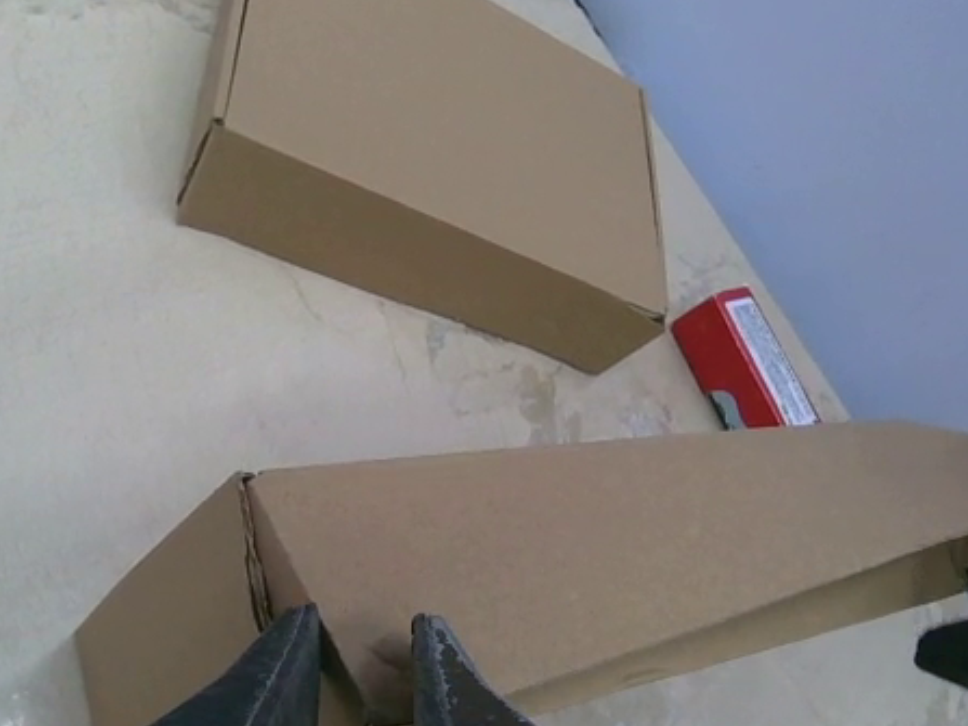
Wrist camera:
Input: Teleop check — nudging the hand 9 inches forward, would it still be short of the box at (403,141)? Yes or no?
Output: yes
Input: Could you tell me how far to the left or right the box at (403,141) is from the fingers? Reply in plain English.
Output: In the left-right direction, the box at (403,141) is displaced from the claw by 0.3 inches right.
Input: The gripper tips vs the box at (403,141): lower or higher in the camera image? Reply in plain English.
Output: In the camera image, the gripper tips appear lower than the box at (403,141).
